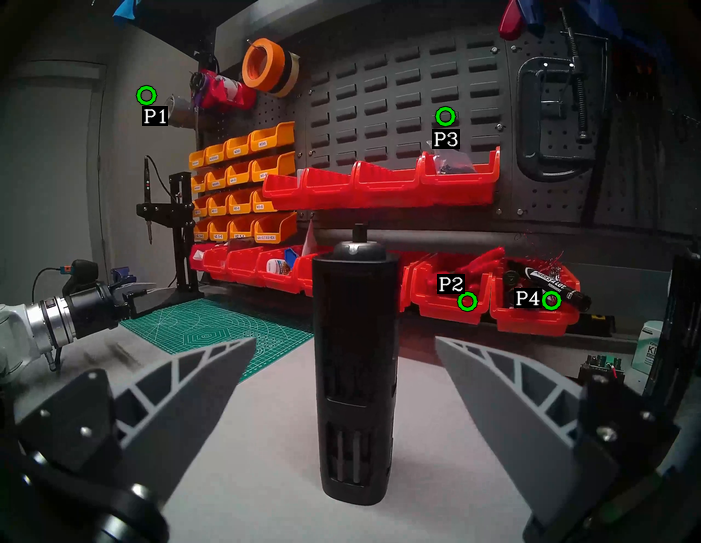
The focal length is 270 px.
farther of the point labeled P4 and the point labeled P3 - the point labeled P3
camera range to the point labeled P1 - 1246 mm
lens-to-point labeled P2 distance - 342 mm
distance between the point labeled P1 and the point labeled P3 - 1667 mm
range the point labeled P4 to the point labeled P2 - 115 mm
